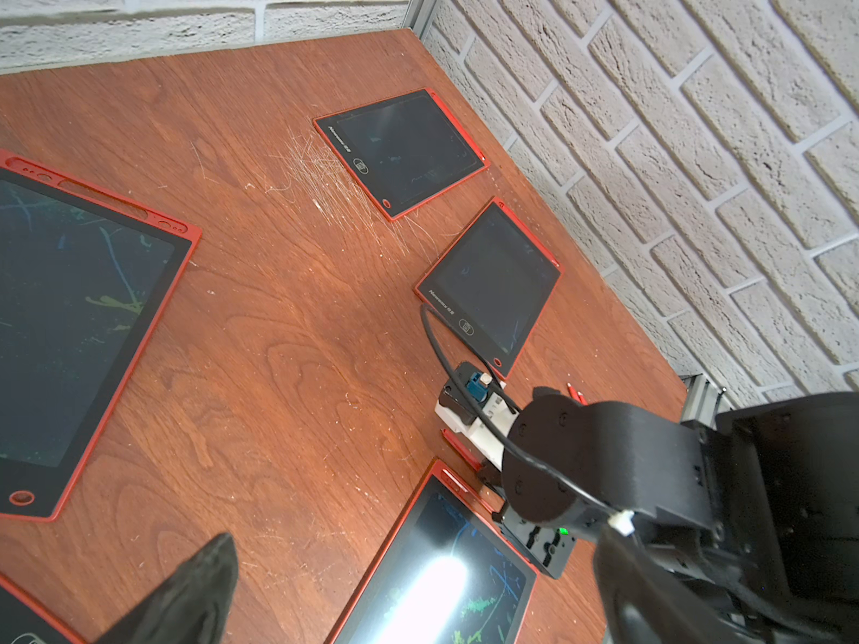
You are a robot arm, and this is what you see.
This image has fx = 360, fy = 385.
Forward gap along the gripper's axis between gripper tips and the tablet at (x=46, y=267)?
0.192 meters

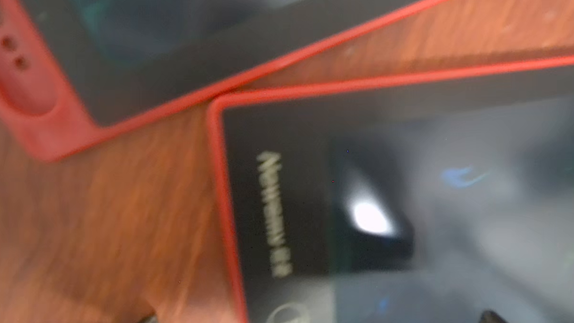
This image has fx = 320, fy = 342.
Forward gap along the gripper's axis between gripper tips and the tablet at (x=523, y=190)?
0.033 meters

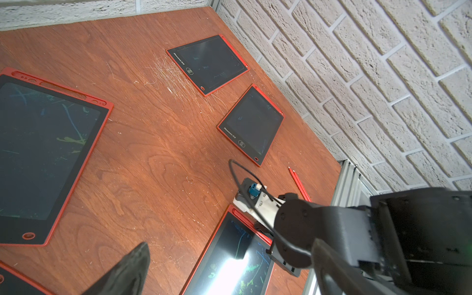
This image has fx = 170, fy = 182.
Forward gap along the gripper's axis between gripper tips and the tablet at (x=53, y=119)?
0.189 meters

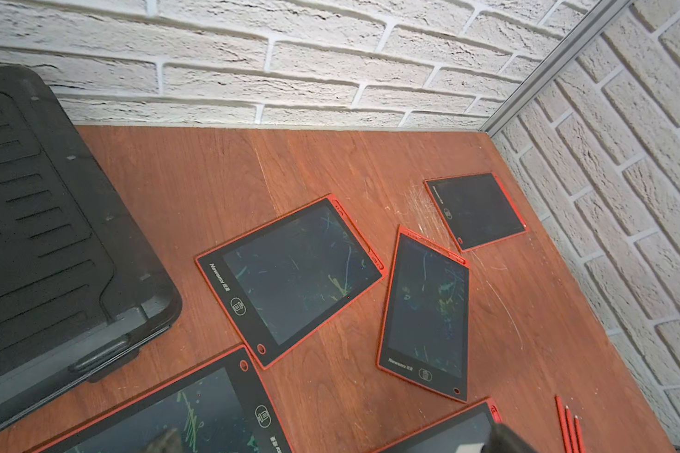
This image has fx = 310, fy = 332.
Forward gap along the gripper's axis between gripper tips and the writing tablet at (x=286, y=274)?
0.281 meters

